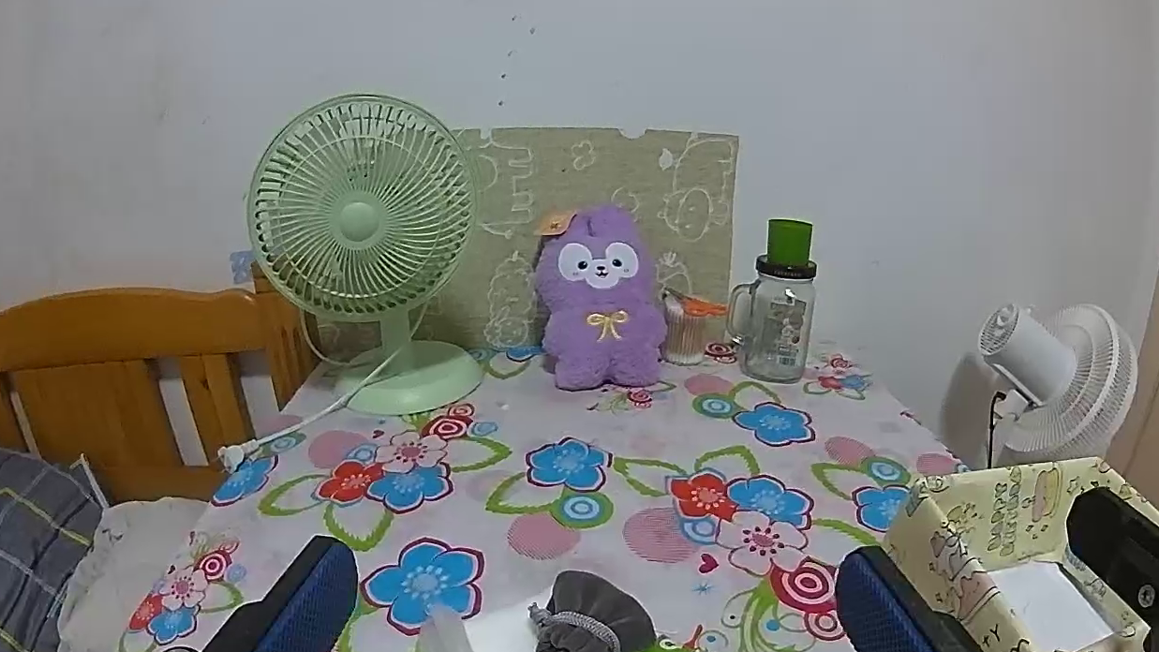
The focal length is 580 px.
Query: Were both items moved onto the same ray from the camera without changing their distances, which would be the occluded one, the purple plush toy at <595, 274> or the grey drawstring pouch at <589, 624>?
Result: the purple plush toy
Query: With two side-by-side cameras at this spot, which would have the smaller pixel offset between views: the purple plush toy at <595, 274> or the grey drawstring pouch at <589, 624>?
Result: the purple plush toy
Query: Which of the purple plush toy at <595, 274> or the grey drawstring pouch at <589, 624> would a compact lightbox less easily hold for photographing?
Result: the purple plush toy
Query: For a person standing opposite the camera and facing it, which side of the green desk fan at <361, 193> is the purple plush toy at <595, 274> on from their point of view, right or left?
Result: left
Query: Suppose the robot wants the green desk fan at <361, 193> to leave its view as fast as possible. Should it rotate the camera left or right?
Result: right
Query: If a list named the purple plush toy at <595, 274> as the compact one and the grey drawstring pouch at <589, 624> as the bulky one, would the list contain an error?
Result: yes
